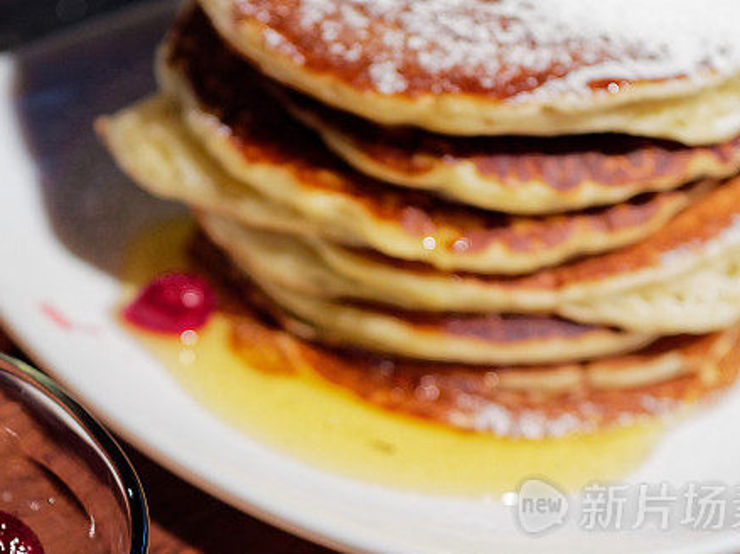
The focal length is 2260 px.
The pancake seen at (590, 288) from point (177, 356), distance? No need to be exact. roughly 3 inches
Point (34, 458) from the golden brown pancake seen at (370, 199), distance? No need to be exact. roughly 4 inches
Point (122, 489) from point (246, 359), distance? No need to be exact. roughly 4 inches
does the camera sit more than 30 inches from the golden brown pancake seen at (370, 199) No.
